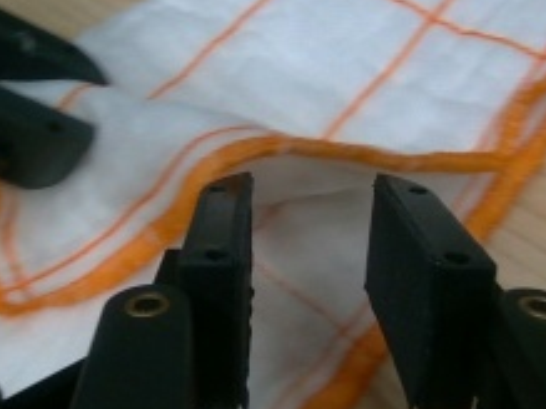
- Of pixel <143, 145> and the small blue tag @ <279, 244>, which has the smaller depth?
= can't see any small blue tag
- Point to the cloth.
= <405, 11>
